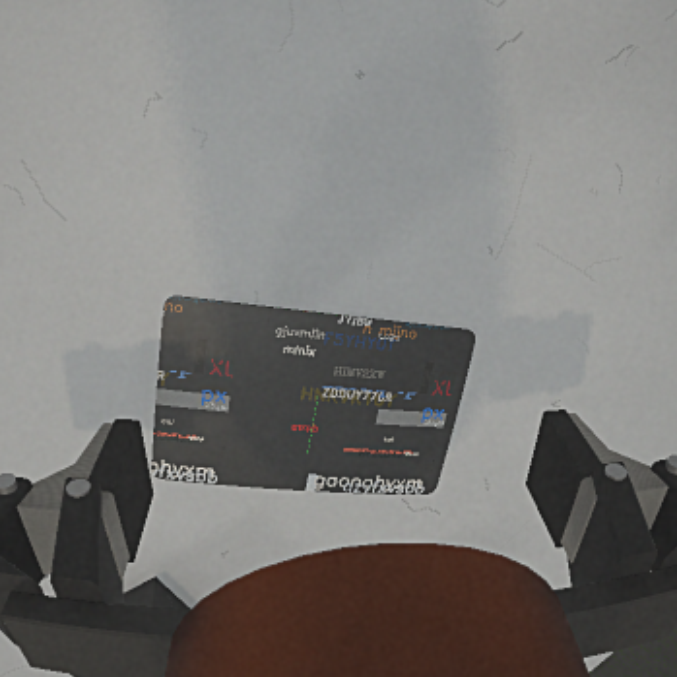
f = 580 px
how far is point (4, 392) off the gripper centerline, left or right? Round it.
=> Left: 9 cm.
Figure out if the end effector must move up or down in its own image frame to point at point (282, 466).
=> Down.
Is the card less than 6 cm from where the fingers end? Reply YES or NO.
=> YES.
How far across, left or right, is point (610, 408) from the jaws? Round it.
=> Right: 9 cm.
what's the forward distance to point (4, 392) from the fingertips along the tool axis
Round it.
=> Approximately 3 cm.
